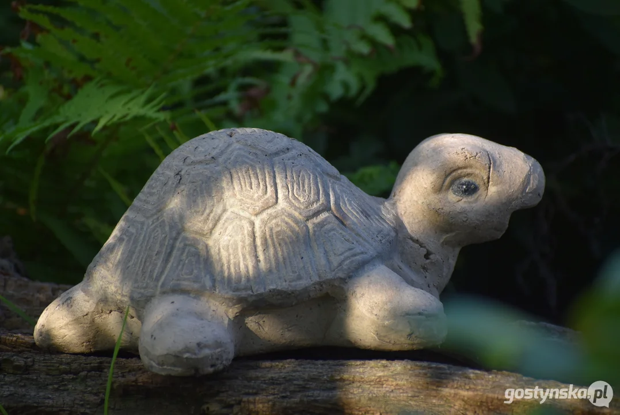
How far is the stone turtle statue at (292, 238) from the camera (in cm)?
207.1
